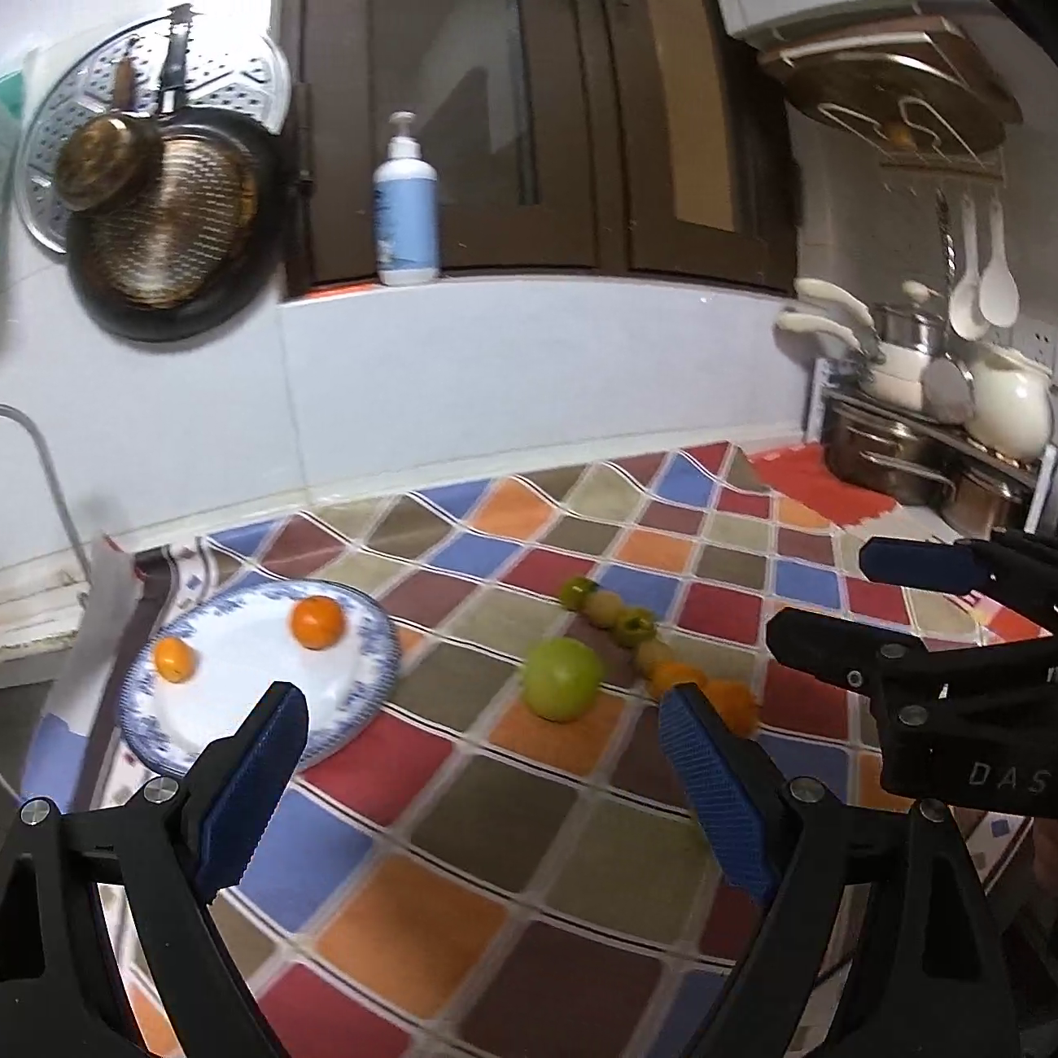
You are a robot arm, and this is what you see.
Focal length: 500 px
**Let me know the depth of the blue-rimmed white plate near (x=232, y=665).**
about 335 mm

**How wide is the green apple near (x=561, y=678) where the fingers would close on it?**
about 48 mm

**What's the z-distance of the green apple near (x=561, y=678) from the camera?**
about 268 mm

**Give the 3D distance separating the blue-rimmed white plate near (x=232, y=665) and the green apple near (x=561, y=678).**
about 241 mm

